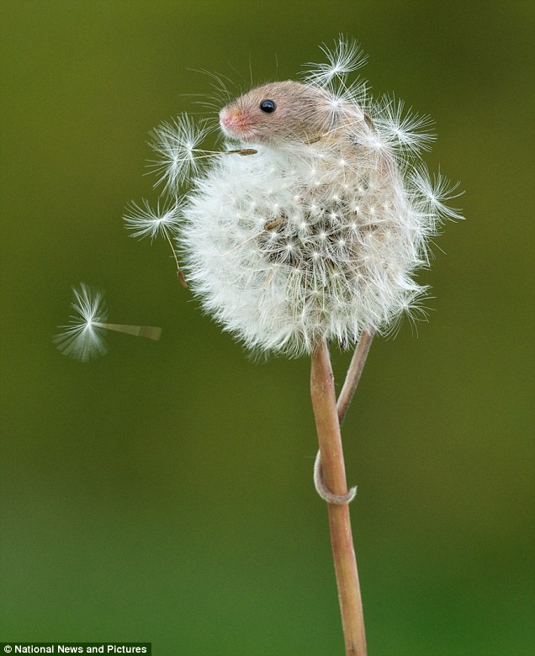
<question>Camera-to-dandelion stem at column 338, row 489 range? Use meters. No need to be exact.</question>
<answer>0.21 metres</answer>
<question>what depth is the surface at column 385, row 128 at
Use meters. No need to be exact.</question>
<answer>0.21 metres</answer>
<question>Find the distance between the surface at column 198, row 269 and the dandelion stem at column 338, row 489. Use meters. No need to be exact.</question>
<answer>0.05 metres</answer>
<question>Say the depth of the dandelion seed head at column 304, row 208. Use meters. No need to be exact.</question>
<answer>0.20 metres</answer>
<question>what depth is the surface at column 198, row 269 at
Use meters. No need to be exact.</question>
<answer>0.22 metres</answer>
<question>Where along the depth axis is the surface at column 346, row 308, counting from the camera? Use meters. No need to be exact.</question>
<answer>0.21 metres</answer>
<question>How far does the camera sit from the surface at column 278, row 344? Use meters. No need to be exact.</question>
<answer>0.21 metres</answer>
